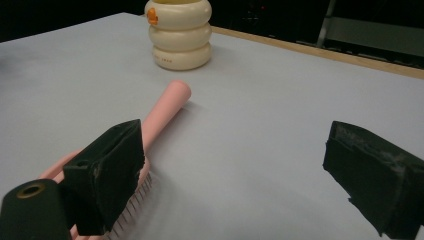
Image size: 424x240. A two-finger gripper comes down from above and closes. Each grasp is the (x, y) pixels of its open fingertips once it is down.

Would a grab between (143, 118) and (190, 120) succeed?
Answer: Yes

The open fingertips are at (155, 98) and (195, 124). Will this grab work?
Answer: Yes

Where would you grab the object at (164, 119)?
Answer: [[150, 105], [186, 132]]

